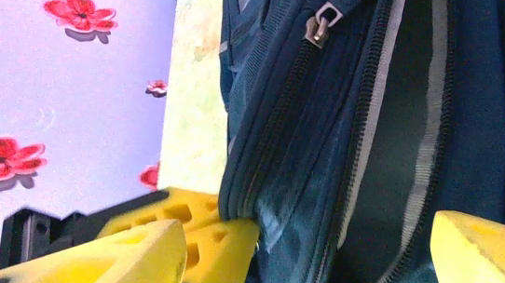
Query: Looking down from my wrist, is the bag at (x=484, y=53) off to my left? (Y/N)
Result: N
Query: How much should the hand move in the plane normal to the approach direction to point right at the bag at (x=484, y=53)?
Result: Right: 7.4 cm, up: 2.4 cm
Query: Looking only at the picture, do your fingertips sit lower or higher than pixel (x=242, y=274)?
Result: Higher
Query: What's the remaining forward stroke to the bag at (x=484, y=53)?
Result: Roughly 7.2 cm
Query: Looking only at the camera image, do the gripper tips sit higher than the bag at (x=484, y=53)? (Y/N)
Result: N
